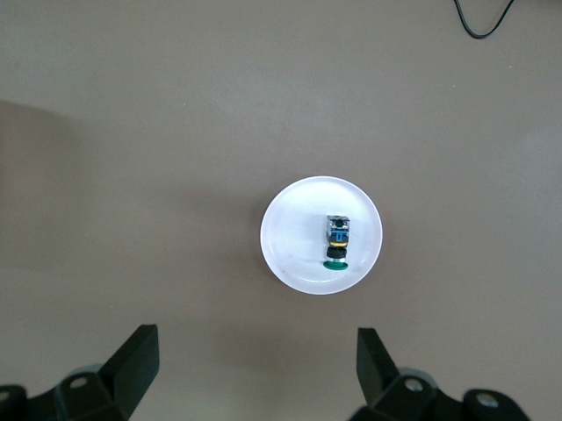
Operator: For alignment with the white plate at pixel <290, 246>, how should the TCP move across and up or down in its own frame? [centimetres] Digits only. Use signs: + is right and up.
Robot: [2.5, -3.8]
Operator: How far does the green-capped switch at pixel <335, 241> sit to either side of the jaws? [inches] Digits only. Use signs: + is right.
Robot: 3.6
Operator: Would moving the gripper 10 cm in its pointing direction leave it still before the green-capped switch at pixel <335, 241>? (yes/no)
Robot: Yes.
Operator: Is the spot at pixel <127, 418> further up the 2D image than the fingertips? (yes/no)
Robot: No.
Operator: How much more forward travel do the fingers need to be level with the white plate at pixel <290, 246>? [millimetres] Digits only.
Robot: 370
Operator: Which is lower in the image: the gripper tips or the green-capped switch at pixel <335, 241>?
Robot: The gripper tips.
